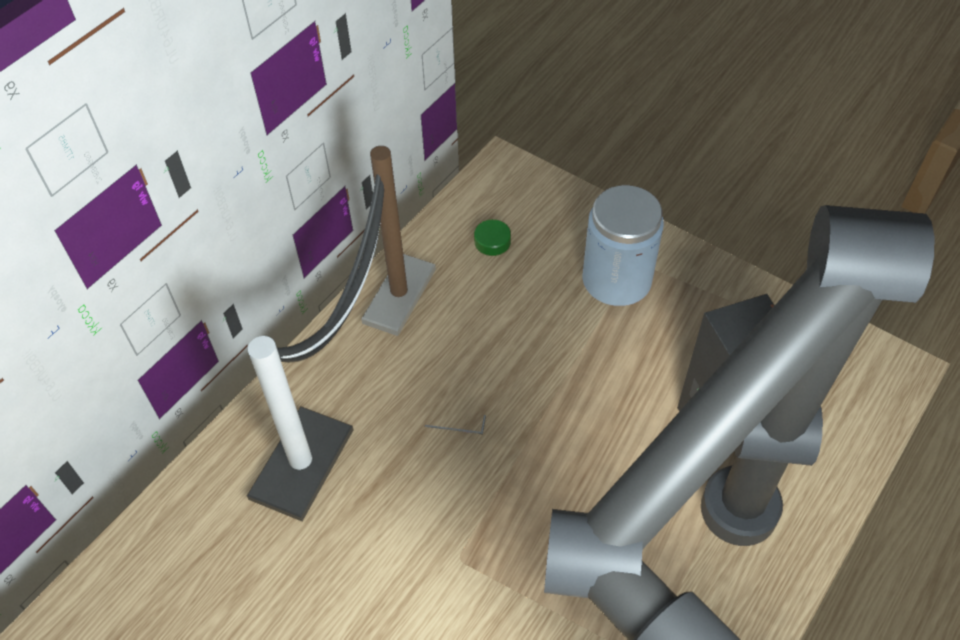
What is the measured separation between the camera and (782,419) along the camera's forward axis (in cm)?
90.7

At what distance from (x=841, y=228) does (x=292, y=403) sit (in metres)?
0.586

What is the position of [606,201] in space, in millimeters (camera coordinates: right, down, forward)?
(152, -142, 1211)

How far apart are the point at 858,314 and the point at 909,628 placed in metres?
1.195

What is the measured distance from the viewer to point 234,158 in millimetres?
1130

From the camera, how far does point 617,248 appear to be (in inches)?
47.05

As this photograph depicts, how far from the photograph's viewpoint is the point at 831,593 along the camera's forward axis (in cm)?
173.3

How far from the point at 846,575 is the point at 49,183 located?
4.714 ft

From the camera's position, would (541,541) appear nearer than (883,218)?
No

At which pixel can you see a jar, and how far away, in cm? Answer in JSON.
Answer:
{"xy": [622, 245], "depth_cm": 119.3}

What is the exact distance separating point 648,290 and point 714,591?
39.4 cm

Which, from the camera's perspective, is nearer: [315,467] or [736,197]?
[315,467]

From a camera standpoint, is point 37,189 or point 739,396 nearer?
point 739,396

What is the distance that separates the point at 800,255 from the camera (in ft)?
7.083

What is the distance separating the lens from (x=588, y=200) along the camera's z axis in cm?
139.7

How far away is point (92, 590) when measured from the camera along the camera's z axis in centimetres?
108.7

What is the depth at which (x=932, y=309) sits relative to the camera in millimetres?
2072

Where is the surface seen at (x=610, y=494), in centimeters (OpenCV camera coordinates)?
(9.9, 13.3, 76.9)
